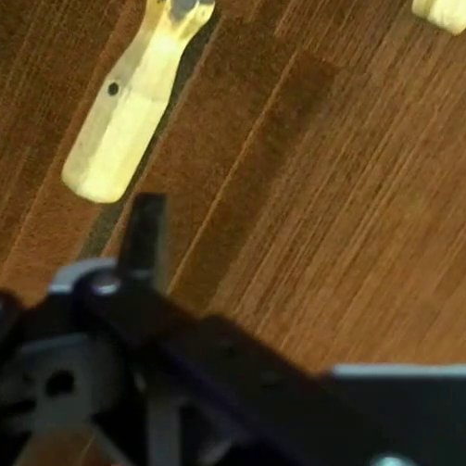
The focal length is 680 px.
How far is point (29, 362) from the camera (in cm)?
11.0
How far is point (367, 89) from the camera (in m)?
1.40
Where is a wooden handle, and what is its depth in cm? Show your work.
Pixel: (126, 113)
Endpoints: (108, 76), (166, 104)
Span in the image = √((166 − 108)² + (104 − 76)²) = 64 px
Physical span ≈ 3.2 cm
Distance from the camera = focal length × physical span / span in the image = 680 × 3.2 / 64 = 34.0 cm
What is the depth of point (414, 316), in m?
1.75
